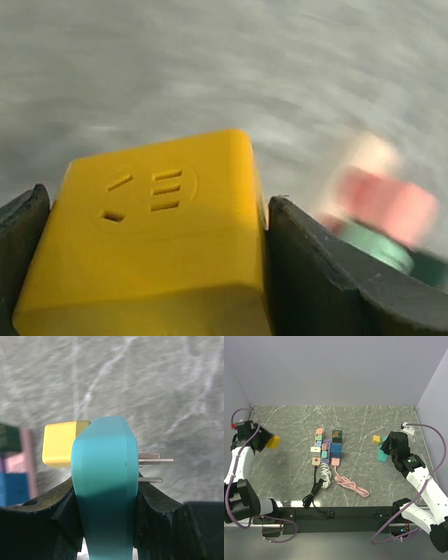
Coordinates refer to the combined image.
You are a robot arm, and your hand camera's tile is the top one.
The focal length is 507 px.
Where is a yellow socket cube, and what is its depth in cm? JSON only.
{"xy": [156, 286], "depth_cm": 10.3}
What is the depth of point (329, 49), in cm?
39.5
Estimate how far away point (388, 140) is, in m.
0.460
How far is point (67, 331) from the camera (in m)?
0.110
